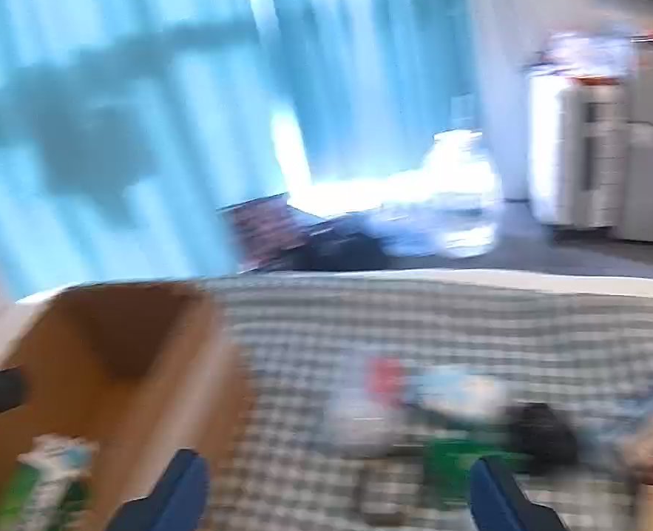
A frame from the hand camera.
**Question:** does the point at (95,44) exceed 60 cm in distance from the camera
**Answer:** Yes.

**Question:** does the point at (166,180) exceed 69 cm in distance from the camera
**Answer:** Yes.

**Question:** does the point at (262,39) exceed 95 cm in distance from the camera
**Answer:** Yes.

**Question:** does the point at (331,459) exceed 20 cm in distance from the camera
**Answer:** Yes.

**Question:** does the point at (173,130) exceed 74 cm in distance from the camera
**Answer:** Yes.

